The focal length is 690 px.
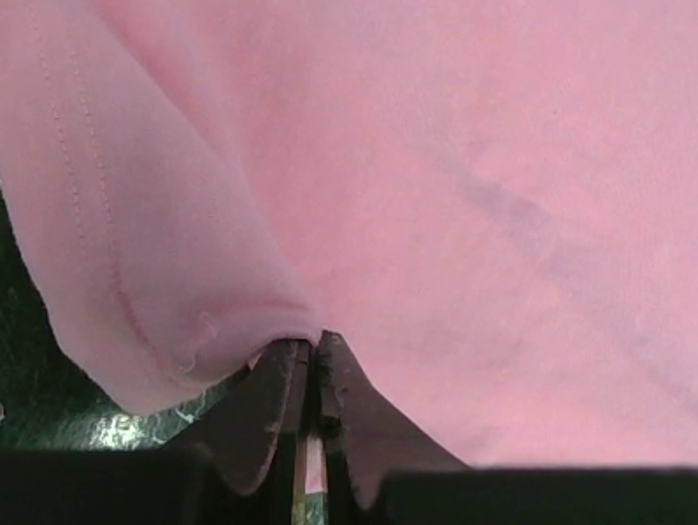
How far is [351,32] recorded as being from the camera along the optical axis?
21.0 centimetres

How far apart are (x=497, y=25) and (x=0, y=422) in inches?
7.79

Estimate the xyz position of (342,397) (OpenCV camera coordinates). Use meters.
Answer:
(-0.001, 0.020, 0.101)

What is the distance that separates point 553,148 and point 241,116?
119 mm

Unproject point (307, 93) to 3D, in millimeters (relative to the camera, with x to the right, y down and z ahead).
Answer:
(-12, -50, 204)

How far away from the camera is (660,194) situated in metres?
0.28

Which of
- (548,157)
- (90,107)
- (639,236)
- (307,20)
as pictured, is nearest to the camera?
(90,107)

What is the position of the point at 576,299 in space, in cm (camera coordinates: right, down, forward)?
(8.5, 1.4, 25.9)

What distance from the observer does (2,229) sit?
17.5 centimetres

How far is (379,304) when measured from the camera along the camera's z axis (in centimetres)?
22.0

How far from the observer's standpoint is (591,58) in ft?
0.84

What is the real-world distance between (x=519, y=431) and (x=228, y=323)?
13.7 centimetres

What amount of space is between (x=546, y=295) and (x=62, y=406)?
0.549 feet

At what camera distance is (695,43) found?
10.94 inches

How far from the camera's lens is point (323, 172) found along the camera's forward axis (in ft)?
0.68

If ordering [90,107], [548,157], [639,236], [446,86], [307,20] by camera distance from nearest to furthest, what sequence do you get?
[90,107] < [307,20] < [446,86] < [548,157] < [639,236]

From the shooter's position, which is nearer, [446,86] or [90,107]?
[90,107]

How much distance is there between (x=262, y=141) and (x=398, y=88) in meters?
0.05

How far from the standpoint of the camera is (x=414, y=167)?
223 millimetres

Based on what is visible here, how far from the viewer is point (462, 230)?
0.23 metres

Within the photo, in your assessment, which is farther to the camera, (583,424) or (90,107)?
(583,424)

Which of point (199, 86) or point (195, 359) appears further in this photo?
point (199, 86)
